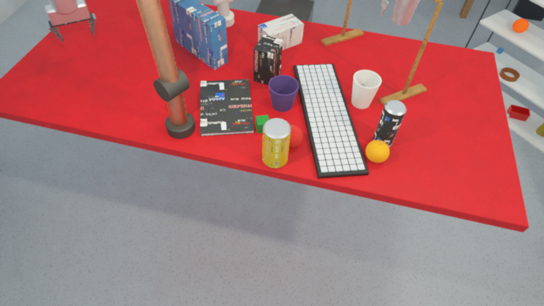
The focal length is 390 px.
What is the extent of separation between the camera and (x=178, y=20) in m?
1.21

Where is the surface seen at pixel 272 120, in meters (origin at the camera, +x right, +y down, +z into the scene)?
(0.001, -0.077, 0.920)

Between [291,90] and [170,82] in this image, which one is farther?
[291,90]

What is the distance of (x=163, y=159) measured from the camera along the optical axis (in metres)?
2.13

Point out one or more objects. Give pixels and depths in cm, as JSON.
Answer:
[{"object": "cup", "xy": [283, 88], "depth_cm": 112.1}, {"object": "can", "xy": [390, 121], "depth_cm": 95.7}, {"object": "keyboard", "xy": [329, 122], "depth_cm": 106.7}]

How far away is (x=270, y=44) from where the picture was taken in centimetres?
111.2

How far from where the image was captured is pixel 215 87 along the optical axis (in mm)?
1150

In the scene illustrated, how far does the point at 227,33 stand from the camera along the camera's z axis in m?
1.34

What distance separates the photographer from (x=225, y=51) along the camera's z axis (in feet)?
3.94

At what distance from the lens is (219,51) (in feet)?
3.88

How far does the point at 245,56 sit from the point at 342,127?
42.5 centimetres

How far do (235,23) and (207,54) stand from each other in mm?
253

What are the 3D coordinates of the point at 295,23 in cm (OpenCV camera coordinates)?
(7.9, -42.4, 126.4)

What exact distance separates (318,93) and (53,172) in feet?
5.28

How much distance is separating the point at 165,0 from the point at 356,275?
1.41 meters

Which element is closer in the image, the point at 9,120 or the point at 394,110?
the point at 394,110

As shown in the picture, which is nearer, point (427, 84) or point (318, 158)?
point (318, 158)

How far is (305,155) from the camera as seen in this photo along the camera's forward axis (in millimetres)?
1013
